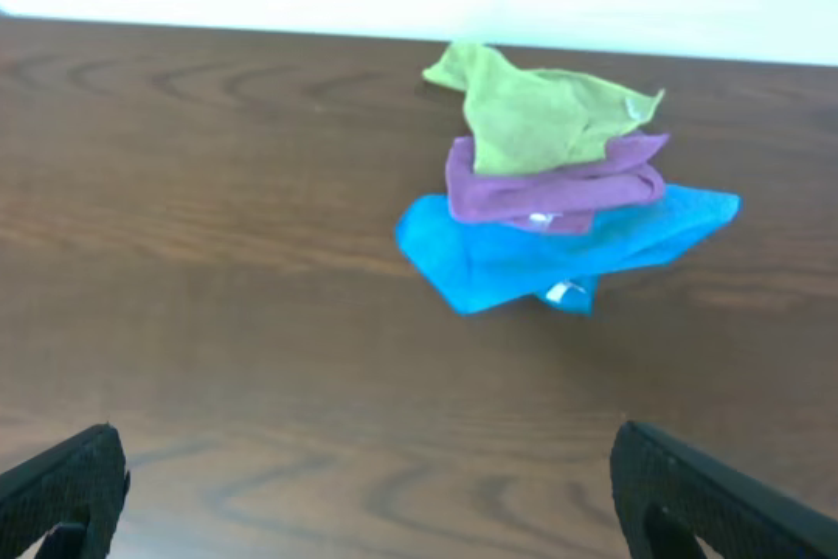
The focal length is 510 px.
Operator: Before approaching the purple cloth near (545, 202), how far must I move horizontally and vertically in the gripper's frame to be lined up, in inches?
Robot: Right by 7.0 inches, then down by 2.6 inches
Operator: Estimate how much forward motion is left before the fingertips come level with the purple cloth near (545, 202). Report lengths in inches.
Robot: 16.0 inches
